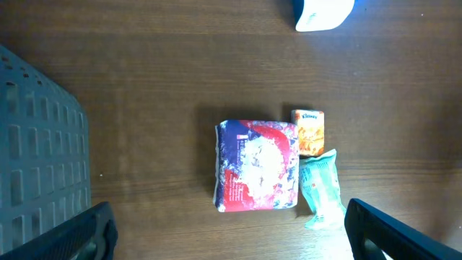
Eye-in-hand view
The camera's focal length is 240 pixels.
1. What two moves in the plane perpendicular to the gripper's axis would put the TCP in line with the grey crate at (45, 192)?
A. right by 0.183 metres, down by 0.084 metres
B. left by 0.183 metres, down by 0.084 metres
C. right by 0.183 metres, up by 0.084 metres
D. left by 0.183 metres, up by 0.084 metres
B.
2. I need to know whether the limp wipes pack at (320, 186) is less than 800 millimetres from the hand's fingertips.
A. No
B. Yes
B.
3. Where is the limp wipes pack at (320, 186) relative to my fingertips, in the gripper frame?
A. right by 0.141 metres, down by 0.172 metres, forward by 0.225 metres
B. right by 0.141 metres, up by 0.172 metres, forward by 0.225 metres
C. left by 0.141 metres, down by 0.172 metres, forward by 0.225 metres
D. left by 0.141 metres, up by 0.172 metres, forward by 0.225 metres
A.
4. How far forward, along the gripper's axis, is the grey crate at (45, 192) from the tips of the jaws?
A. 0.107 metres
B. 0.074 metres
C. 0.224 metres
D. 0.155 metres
A.
